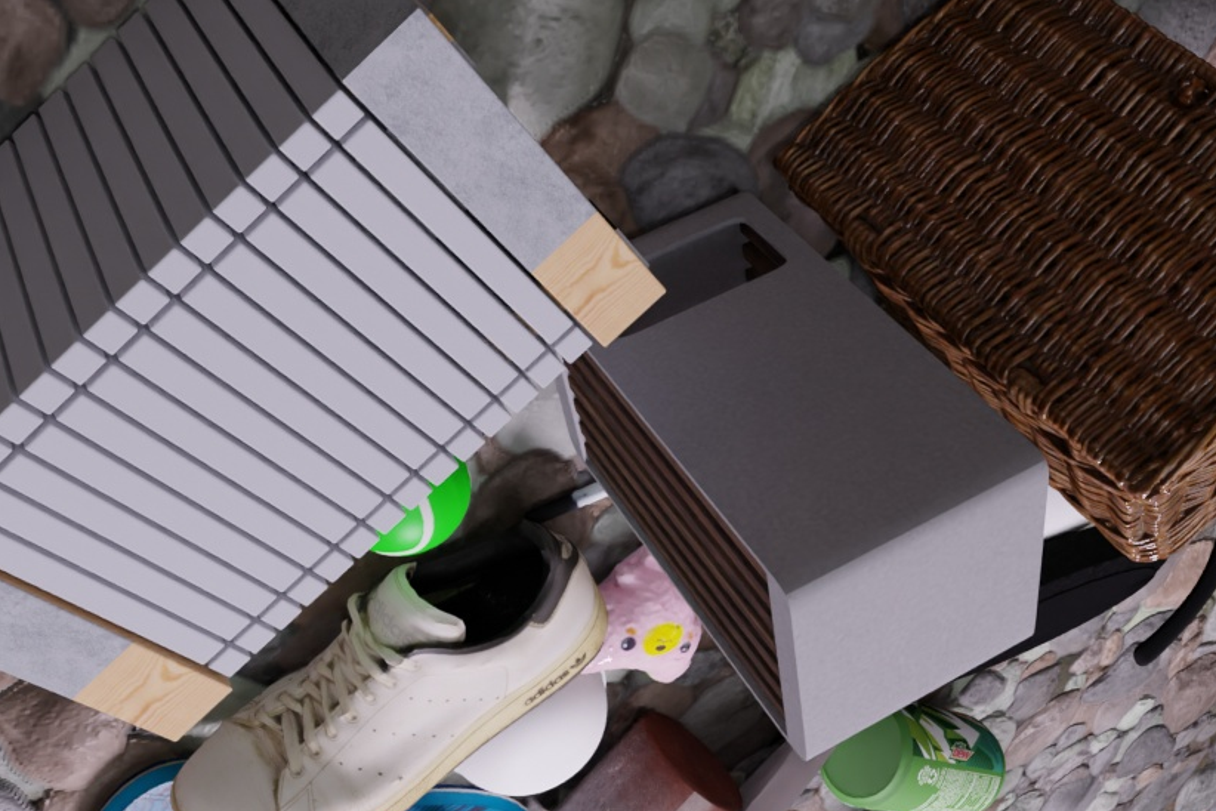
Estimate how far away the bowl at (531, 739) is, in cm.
81.3
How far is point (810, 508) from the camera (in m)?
0.550
